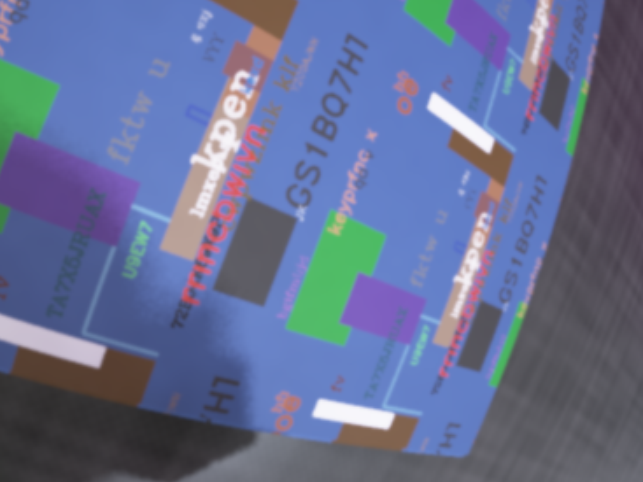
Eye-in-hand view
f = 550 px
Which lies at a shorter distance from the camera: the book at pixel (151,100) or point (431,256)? The book at pixel (151,100), by the look of it.
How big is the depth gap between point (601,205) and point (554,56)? Around 1.6 in deeper.
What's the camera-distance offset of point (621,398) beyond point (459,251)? By about 3.5 in.
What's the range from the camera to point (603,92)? 6.4 in.
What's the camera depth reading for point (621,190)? I'd say 7.0 in.
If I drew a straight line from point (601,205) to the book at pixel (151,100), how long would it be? That's roughly 6.0 in.
